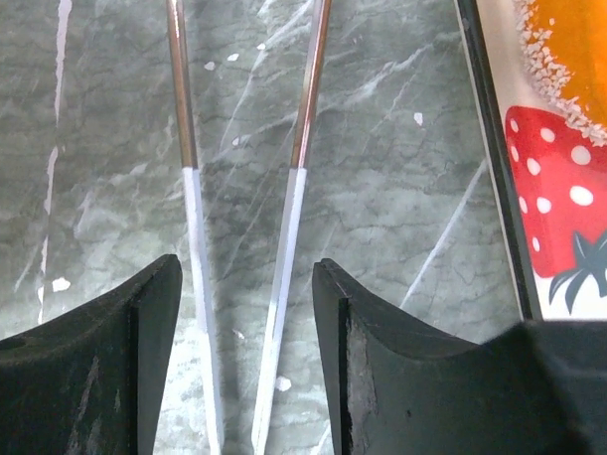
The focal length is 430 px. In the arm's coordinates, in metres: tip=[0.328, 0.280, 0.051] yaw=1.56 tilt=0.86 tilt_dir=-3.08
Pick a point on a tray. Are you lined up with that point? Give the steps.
Tray: at (587, 199)
Going straight down, the gripper lands at: (259, 254)
Error right in the image ≈ 0.136 m
Error up in the image ≈ 0.023 m
Image right, in the arm's axes = (cos(yaw), sin(yaw)) = (cos(1.56), sin(1.56)) = (0.011, 1.000)
Image up, in the arm's axes = (-sin(yaw), cos(yaw)) = (-1.000, 0.011)
Move = error right × image right + error up × image up = 0.136 × (0.011, 1.000) + 0.023 × (-1.000, 0.011) = (-0.022, 0.136) m
Goal = tip + move = (0.328, 0.280) + (-0.022, 0.136) = (0.306, 0.416) m
Distance to move = √((-0.022)² + 0.136²) = 0.138 m
Lined up (within 0.02 m)? 0.138 ≥ 0.02, so no
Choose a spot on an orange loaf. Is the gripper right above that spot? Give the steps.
Orange loaf: at (596, 22)
Going straight down, the gripper lands at: (259, 254)
Error right in the image ≈ 0.109 m
Error up in the image ≈ 0.076 m
Image right, in the arm's axes = (cos(yaw), sin(yaw)) = (cos(1.56), sin(1.56)) = (0.011, 1.000)
Image up, in the arm's axes = (-sin(yaw), cos(yaw)) = (-1.000, 0.011)
Move = error right × image right + error up × image up = 0.109 × (0.011, 1.000) + 0.076 × (-1.000, 0.011) = (-0.075, 0.110) m
Goal = tip + move = (0.328, 0.280) + (-0.075, 0.110) = (0.253, 0.390) m
Distance to move = √((-0.075)² + 0.110²) = 0.133 m
Lined up (within 0.02 m)? 0.133 ≥ 0.02, so no
